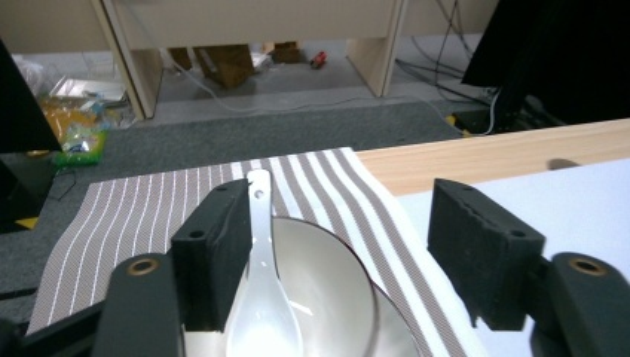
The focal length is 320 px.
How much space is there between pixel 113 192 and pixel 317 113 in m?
1.340

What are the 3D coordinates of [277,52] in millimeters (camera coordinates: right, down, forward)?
(-227, -773, 1973)

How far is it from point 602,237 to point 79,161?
152.2 cm

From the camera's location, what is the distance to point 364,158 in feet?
1.300

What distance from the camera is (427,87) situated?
186.8cm

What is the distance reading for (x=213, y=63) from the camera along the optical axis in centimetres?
165.2

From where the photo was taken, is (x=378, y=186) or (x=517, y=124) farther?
(x=517, y=124)

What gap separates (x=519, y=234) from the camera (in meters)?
0.070

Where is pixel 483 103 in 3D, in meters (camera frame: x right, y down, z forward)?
(0.920, -0.410, 1.737)

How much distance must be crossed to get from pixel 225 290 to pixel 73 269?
0.245 meters

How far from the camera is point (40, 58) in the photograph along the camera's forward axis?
1.729 metres

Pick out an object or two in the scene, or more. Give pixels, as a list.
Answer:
- glossy white ceramic spoon [262,283]

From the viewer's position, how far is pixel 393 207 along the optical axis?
31.1 cm

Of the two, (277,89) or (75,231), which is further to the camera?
(277,89)

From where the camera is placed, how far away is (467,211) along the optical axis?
0.082m

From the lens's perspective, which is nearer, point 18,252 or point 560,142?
point 560,142

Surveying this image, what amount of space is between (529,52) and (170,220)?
4.897ft

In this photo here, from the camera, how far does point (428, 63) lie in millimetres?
2082
